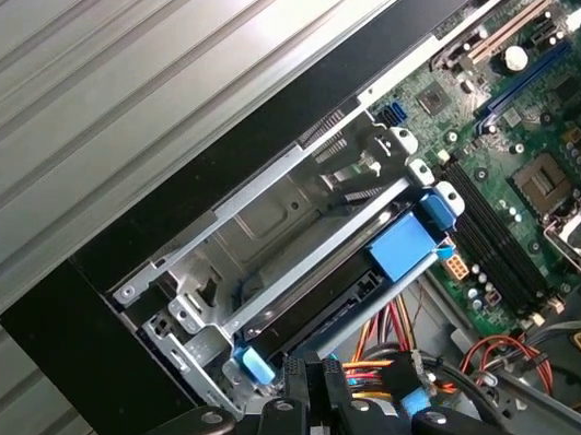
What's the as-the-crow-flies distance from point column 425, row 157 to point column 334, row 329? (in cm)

Roughly 19.6 centimetres.

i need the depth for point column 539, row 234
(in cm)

Roughly 35.9 centimetres.

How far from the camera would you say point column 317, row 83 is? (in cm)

Roughly 17.4 centimetres.

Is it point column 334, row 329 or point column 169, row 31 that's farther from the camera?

Point column 169, row 31.

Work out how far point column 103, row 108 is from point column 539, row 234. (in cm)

Roughly 36.6 centimetres.

